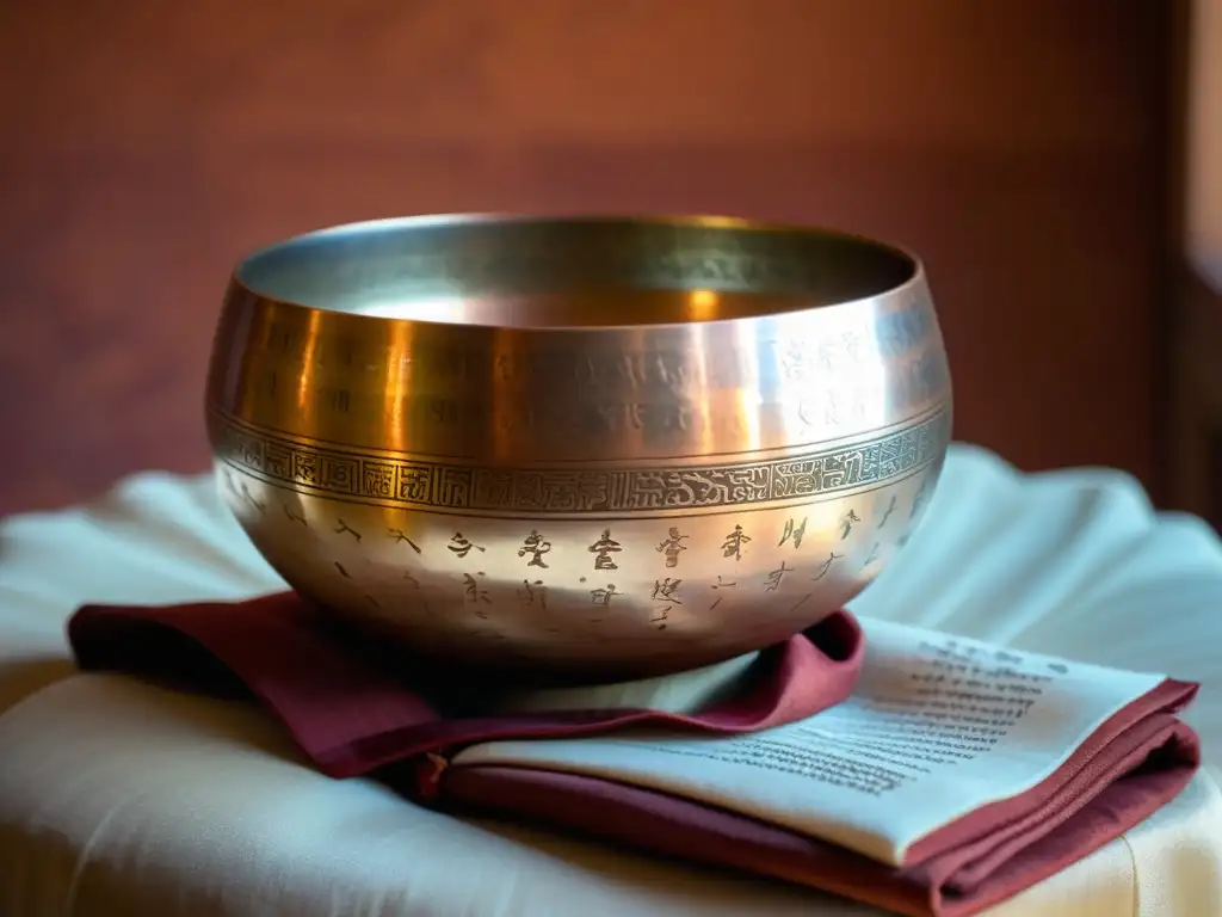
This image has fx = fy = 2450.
Query: length the singing bowl at (579, 430) please
Result: Approx. 16.4 centimetres.
Query: I'd like the real length of the bowl rim, please.
Result: Approx. 19.0 centimetres.
Query: Of the bowl rim and the printed paper page, which sits deeper in the scene?
Result: The bowl rim.
